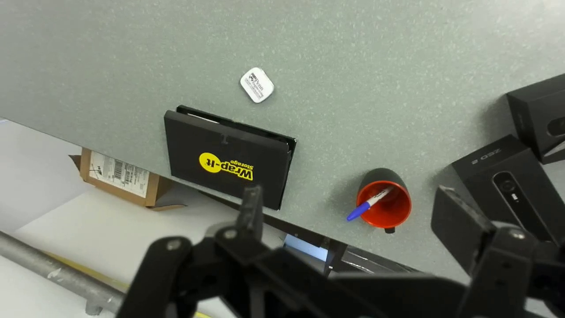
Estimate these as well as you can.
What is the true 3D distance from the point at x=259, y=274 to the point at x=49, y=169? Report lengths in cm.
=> ~131.2 centimeters.
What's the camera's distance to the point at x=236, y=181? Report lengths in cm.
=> ~67.0 centimeters.
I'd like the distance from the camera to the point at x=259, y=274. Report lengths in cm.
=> ~9.1 centimeters.
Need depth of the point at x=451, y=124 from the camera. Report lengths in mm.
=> ~558 millimeters.
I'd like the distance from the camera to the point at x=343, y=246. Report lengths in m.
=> ~0.774 meters.
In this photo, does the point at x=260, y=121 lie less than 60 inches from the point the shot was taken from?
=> Yep.
